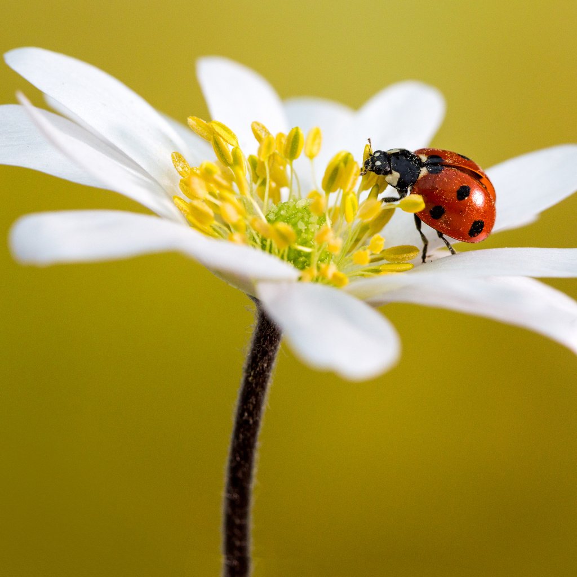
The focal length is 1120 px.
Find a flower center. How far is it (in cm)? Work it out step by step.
Position in the image: (289, 208)
Opposite edges: (172, 156), (417, 253)
Apparent size = √((417 − 172)² + (253 − 156)²) = 264 px
Physical size ≈ 1.5 cm
Distance = focal length × physical size / apparent size = 1120 × 1.5 / 264 = 6.4 cm
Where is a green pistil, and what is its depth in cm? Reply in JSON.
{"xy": [300, 227], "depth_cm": 6.5}
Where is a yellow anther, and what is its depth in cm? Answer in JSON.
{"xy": [333, 172], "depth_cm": 6.6}
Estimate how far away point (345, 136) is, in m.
0.077
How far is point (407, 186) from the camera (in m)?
0.067
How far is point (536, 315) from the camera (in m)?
0.051
